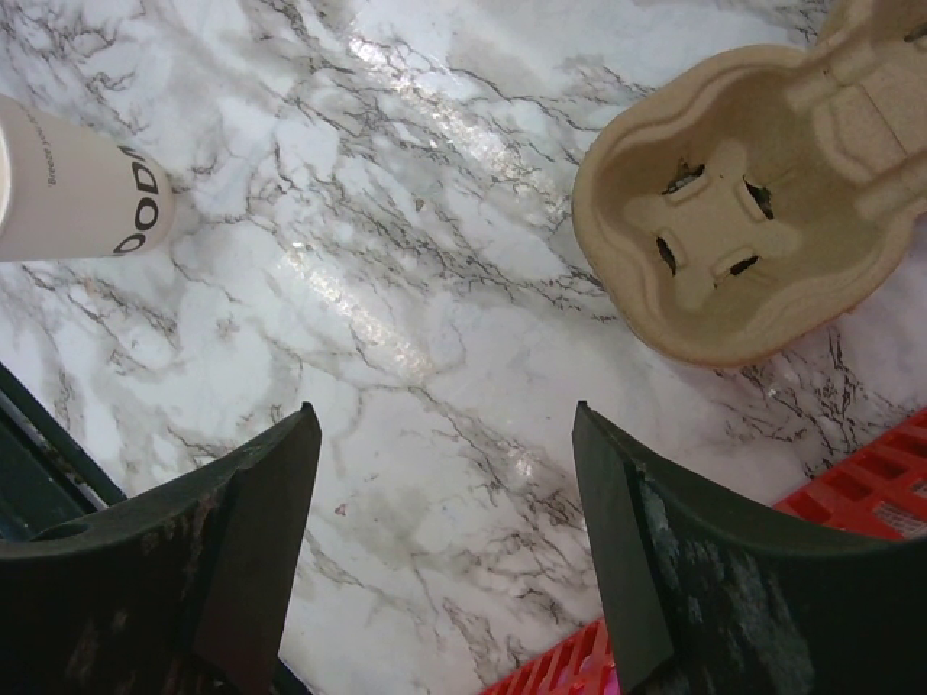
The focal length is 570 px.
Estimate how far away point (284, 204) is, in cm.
32.7
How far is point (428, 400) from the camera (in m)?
0.319
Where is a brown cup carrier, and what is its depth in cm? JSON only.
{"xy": [739, 217], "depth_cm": 24.3}
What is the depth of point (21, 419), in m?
0.394
